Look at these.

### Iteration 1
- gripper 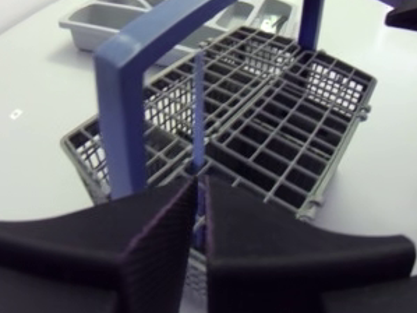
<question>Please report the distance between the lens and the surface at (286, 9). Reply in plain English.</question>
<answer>About 56.0 centimeters.</answer>

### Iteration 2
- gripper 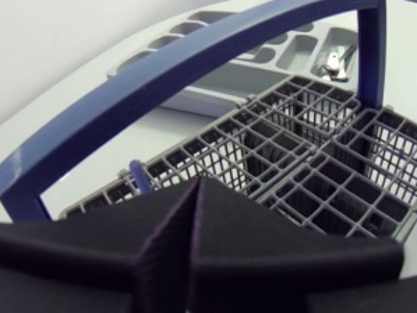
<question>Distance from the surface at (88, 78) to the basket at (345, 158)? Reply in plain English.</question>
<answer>I'd say 54.4 centimeters.</answer>
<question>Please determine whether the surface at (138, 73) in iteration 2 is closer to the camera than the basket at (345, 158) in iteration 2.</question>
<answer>Yep.</answer>
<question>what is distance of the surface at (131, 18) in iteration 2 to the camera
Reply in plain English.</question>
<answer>Around 74.7 centimeters.</answer>
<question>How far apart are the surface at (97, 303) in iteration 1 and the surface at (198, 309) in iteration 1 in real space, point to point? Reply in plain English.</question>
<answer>Roughly 22.1 centimeters in a straight line.</answer>
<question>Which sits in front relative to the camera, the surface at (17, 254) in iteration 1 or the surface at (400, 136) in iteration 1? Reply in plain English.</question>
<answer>Pretty sure it's the surface at (17, 254) in iteration 1.</answer>
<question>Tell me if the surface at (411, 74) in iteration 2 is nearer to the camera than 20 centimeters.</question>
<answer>Nope.</answer>
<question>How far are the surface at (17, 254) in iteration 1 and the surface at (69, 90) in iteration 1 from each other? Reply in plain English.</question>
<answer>Around 42.0 centimeters, point to point.</answer>
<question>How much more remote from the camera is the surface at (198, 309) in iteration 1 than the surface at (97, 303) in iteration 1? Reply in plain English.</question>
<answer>Approximately 19.6 centimeters.</answer>
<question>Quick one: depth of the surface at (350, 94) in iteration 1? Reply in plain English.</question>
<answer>I'd say 23.8 centimeters.</answer>
